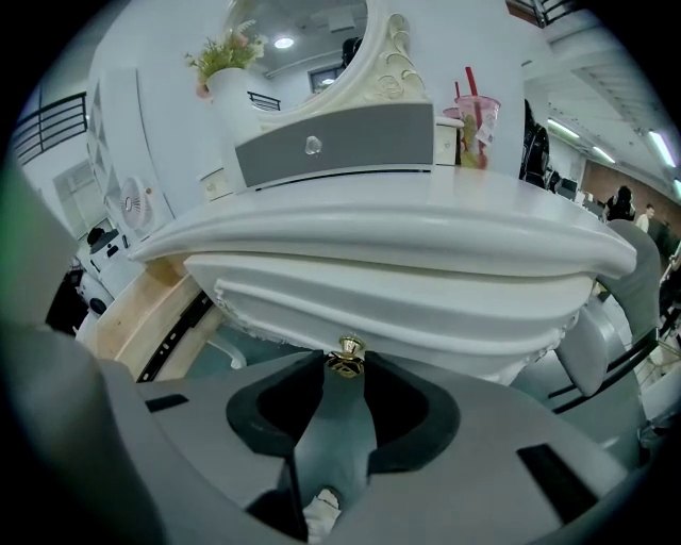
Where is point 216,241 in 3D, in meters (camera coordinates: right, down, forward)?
(-0.107, -0.028, 0.116)

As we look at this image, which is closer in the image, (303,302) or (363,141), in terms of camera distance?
(303,302)

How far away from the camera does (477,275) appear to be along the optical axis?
7.9 centimetres

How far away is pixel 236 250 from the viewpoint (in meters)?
0.118

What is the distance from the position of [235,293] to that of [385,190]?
14.8cm

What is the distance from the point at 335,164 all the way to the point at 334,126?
40mm

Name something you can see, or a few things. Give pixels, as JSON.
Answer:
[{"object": "gold knob", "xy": [346, 354]}]

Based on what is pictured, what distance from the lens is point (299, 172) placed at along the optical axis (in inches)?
6.60

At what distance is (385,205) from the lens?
67mm

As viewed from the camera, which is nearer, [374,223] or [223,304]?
[374,223]

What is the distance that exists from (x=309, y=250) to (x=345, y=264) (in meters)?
0.024

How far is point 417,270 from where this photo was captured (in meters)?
0.090

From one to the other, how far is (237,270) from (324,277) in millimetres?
74

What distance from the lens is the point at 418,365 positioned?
0.079 meters

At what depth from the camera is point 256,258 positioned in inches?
4.40

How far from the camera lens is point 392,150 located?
130 mm

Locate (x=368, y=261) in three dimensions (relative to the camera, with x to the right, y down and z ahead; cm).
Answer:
(1.7, -0.8, 9.8)
